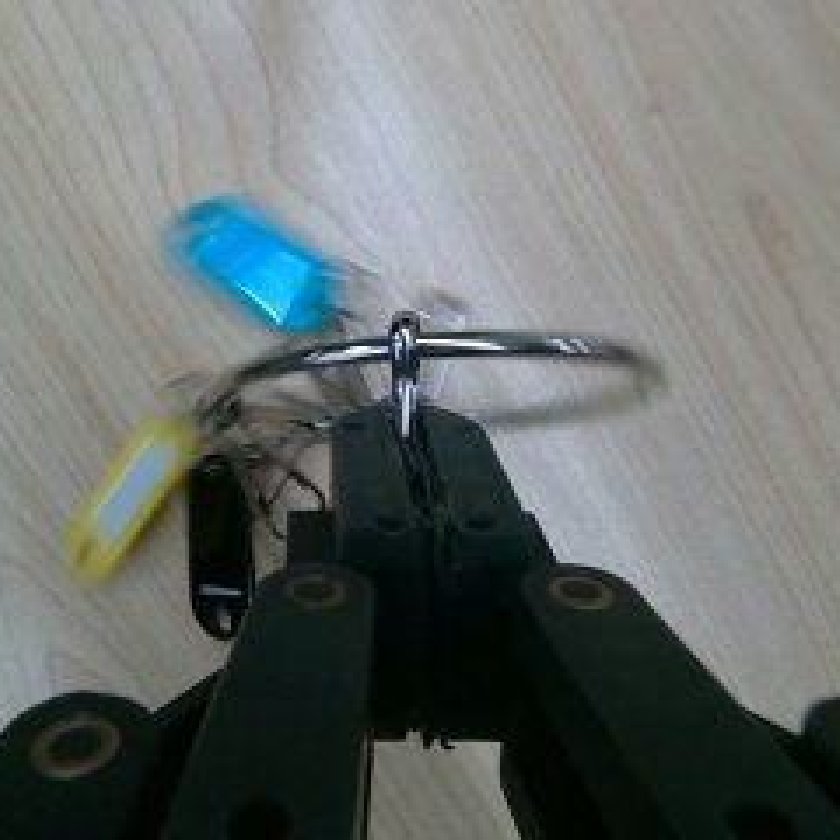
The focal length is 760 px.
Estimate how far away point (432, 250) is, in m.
0.202
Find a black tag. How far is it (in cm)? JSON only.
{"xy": [218, 540], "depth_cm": 19.6}
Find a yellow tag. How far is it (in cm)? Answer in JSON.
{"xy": [127, 502], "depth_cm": 19.9}
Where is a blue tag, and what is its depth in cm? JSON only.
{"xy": [260, 271], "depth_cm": 19.6}
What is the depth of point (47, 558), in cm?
20.1
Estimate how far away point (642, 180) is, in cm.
20.3
